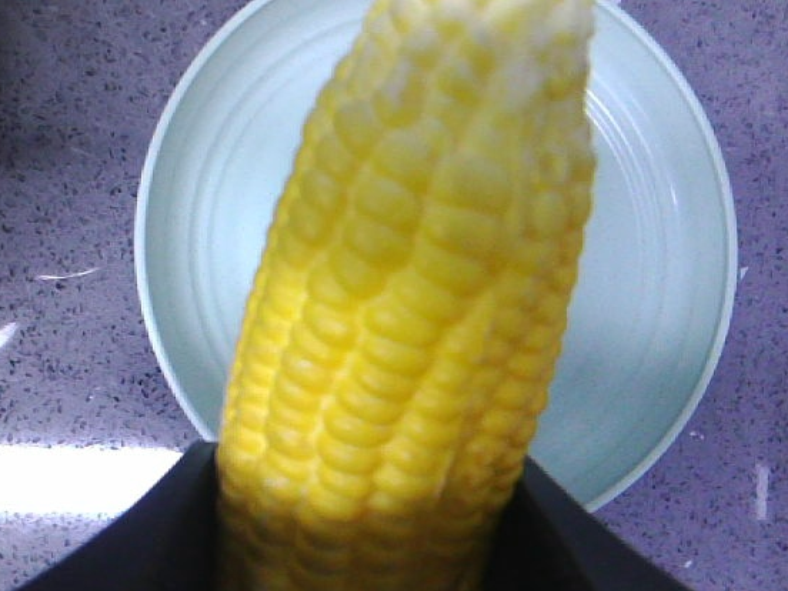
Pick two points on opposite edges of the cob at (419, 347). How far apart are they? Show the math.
True span ≈ 4.3 cm
Endpoints: (247, 306), (549, 378)
Span in the image = sqrt((549 - 247)^2 + (378 - 306)^2) = 310 px
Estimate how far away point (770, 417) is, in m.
0.272
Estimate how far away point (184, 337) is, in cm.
22.8
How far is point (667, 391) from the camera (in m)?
0.243
